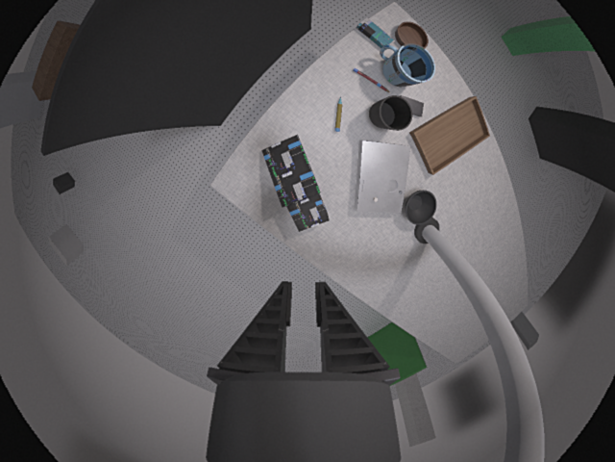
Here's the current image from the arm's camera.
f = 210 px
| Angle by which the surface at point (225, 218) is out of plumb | 90 degrees |
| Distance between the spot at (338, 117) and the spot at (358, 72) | 0.133 m |
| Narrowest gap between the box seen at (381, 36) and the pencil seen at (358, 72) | 0.092 m |
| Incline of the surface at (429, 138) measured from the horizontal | 0 degrees |
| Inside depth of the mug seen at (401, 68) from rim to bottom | 0.107 m |
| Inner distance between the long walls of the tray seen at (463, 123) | 0.121 m |
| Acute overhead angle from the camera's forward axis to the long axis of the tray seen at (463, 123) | 55 degrees |
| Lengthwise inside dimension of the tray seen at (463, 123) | 0.253 m |
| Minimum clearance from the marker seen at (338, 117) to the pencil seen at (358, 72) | 0.078 m |
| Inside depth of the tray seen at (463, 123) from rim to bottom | 0.024 m |
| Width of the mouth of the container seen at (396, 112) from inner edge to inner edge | 0.073 m |
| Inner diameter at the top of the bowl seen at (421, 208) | 0.096 m |
